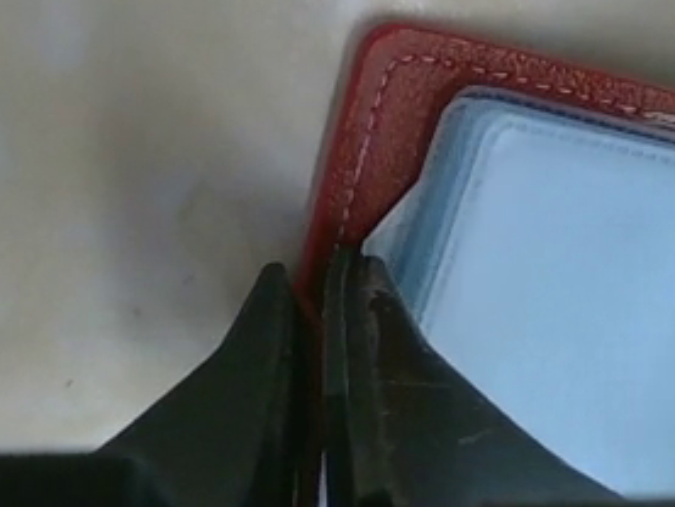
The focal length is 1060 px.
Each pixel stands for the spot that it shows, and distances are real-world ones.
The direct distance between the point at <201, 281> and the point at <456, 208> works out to 37 millimetres.
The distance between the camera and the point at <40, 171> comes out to 133 millimetres.
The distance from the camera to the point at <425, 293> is 152 millimetres.
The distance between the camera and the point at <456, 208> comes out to 146 millimetres.
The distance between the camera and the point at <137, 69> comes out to 131 millimetres.
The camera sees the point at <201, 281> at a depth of 149 millimetres.
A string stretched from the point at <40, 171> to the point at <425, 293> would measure 56 millimetres.
